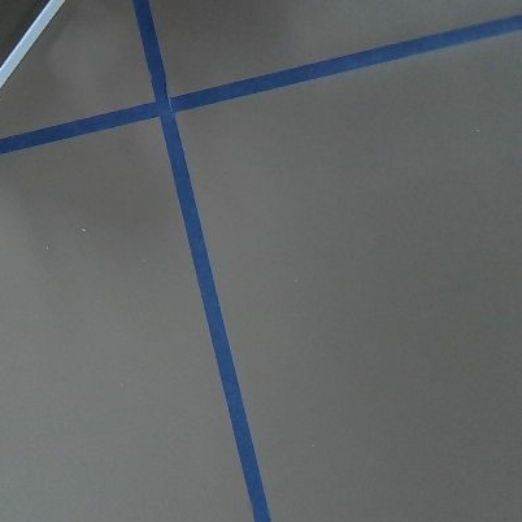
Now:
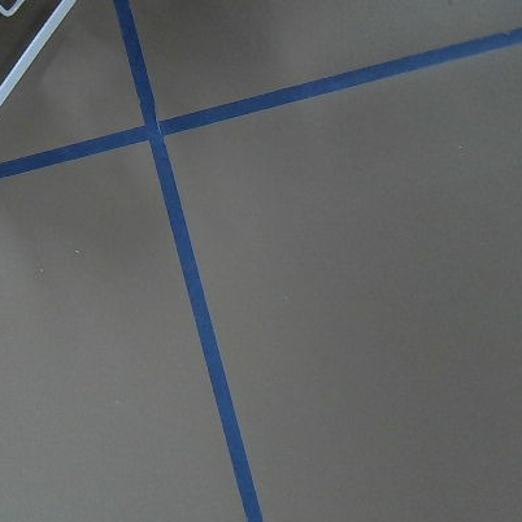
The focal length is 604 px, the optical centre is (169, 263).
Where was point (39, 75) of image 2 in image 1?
[48, 48]
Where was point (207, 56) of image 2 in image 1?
[220, 31]
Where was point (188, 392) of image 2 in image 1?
[195, 375]
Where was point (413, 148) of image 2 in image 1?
[430, 131]
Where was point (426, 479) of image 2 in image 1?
[434, 468]
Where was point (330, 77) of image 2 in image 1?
[347, 56]
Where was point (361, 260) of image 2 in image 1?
[374, 244]
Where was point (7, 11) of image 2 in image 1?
out of view
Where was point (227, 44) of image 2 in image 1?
[242, 20]
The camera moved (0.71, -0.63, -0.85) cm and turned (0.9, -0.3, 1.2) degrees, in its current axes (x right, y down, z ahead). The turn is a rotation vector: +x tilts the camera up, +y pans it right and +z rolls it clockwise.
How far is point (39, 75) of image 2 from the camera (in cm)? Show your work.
Match in image 1: (48, 48)
Lens distortion: small
Corrected for the turn = (48, 48) rotated by (-0.9, 0.3, -1.2) degrees = (48, 61)
Disparity in y = 61 − 75 = -14 px
Pixels from centre = 61 − 263 = -202 px
Depth = (focal length × move down − pixels from centre × move ahead) ÷ disparity = (604 × (-0.63) − (-202) × (-0.85)) ÷ (-14) = (-380.52 − 171.7) ÷ (-14) = -552.22 ÷ (-14) = 39.4 cm
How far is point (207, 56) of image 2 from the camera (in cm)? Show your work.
Match in image 1: (220, 31)
Lens distortion: small
Corrected for the turn = (220, 31) rotated by (-0.9, 0.3, -1.2) degrees = (218, 41)
Disparity in y = 41 − 56 = -15 px
Pixels from centre = 41 − 263 = -222 px
Depth = (focal length × move down − pixels from centre × move ahead) ÷ disparity = (604 × (-0.63) − (-222) × (-0.85)) ÷ (-15) = (-380.52 − 188.7) ÷ (-15) = -569.22 ÷ (-15) = 37.9 cm
